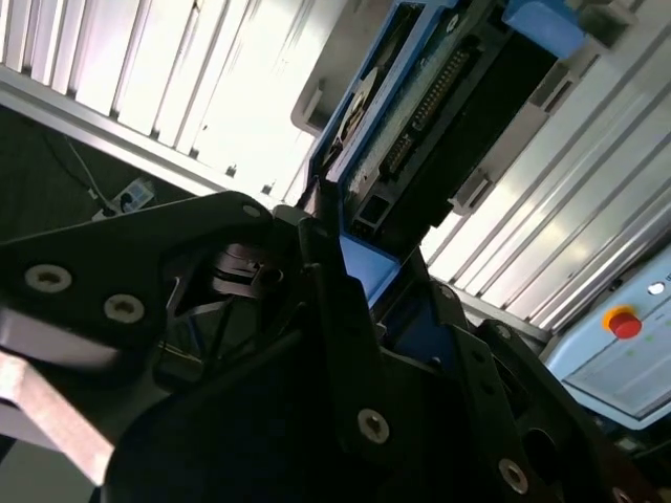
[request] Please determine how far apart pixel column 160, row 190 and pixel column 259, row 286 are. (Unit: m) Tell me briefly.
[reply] Just about 1.337 metres.
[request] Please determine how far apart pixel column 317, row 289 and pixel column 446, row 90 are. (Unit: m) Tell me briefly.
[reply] Just about 0.063 metres.
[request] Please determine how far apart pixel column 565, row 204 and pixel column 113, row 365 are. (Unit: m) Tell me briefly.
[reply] Just about 0.476 metres.
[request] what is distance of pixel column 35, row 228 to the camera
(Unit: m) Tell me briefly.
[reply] Estimated at 1.401 metres.
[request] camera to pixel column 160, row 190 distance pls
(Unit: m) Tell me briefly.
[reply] It's 1.320 metres away.
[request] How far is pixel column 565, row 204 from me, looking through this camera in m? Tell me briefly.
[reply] Its depth is about 0.441 metres.
